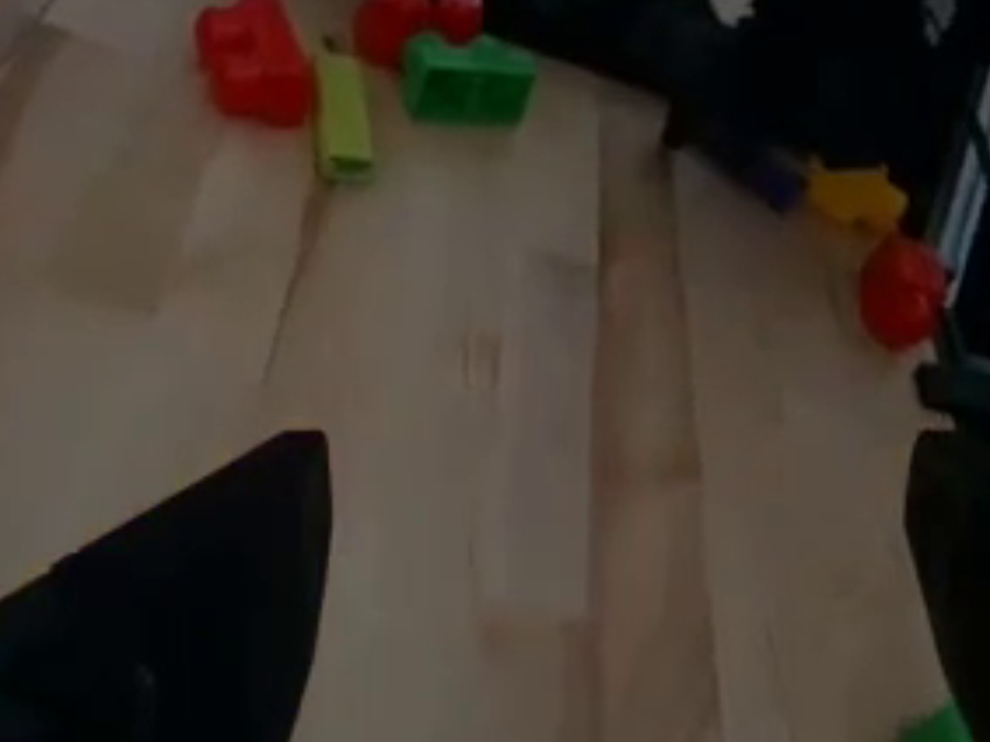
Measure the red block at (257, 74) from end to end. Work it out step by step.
Real size: about 6.2 cm
Edge pixels: (227, 7), (281, 125)
Size in the image = sqrt((281 - 227)^2 + (125 - 7)^2) = 130 px
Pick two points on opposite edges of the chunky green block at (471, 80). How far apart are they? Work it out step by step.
Real size: about 6.6 cm
Edge pixels: (402, 76), (531, 84)
Size in the image = sqrt((531 - 402)^2 + (84 - 76)^2) = 129 px
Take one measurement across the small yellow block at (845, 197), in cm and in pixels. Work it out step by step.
Real size: about 5.3 cm
Edge pixels: (810, 194), (904, 204)
Size in the image = sqrt((904 - 810)^2 + (204 - 194)^2) = 95 px
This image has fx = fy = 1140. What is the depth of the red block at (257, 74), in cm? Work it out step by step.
Depth = focal length * real size / size in the image = 1140 * 6.2 / 130 = 54.4 cm
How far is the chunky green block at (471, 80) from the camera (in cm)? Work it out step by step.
Depth = focal length * real size / size in the image = 1140 * 6.6 / 129 = 58.3 cm
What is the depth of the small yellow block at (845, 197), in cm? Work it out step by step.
Depth = focal length * real size / size in the image = 1140 * 5.3 / 95 = 63.6 cm
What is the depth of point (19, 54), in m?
0.495
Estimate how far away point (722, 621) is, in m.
0.433
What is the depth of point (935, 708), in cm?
44.3
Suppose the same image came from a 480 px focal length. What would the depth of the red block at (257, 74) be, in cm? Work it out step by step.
Depth = focal length * real size / size in the image = 480 * 6.2 / 130 = 22.9 cm
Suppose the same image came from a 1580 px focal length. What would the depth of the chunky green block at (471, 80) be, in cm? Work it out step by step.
Depth = focal length * real size / size in the image = 1580 * 6.6 / 129 = 80.8 cm
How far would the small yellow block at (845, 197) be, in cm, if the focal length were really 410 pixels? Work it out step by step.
Depth = focal length * real size / size in the image = 410 * 5.3 / 95 = 22.9 cm
